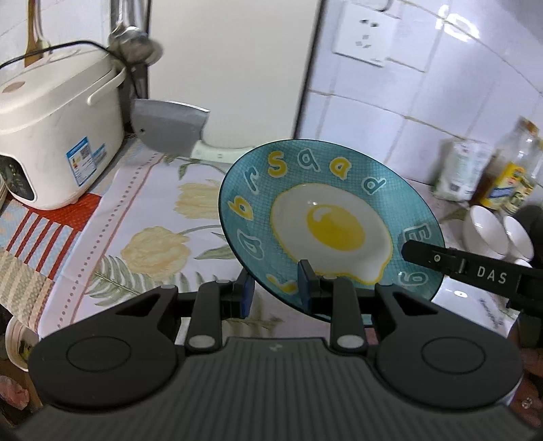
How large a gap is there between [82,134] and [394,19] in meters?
0.497

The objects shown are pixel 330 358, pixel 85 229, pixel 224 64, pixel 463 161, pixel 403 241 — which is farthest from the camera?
pixel 463 161

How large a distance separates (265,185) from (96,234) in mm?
266

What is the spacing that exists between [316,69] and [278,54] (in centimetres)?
7.7

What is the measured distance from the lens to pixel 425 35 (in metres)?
0.280

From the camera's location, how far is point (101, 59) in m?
0.262

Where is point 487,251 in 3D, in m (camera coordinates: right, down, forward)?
(0.368, 0.074, 0.314)

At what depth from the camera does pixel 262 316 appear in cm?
27.0

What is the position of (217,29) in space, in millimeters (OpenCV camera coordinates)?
(-84, -269, 304)

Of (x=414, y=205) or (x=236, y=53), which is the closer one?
(x=414, y=205)

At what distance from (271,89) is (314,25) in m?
0.123

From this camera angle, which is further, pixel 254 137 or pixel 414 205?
pixel 254 137

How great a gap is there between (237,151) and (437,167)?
1.373 ft

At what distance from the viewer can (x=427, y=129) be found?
407mm

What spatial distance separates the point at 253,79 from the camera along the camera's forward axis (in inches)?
13.90

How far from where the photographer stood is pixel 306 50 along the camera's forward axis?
0.314 m

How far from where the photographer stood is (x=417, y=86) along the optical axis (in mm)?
351

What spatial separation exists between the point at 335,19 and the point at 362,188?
27.1 centimetres

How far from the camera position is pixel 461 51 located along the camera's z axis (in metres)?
0.276

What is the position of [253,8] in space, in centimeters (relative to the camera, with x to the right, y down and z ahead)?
(-3.0, -28.8, 27.9)

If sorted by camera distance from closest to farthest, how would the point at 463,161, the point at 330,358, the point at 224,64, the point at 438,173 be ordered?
the point at 330,358 < the point at 224,64 < the point at 463,161 < the point at 438,173

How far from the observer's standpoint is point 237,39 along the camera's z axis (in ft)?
1.028
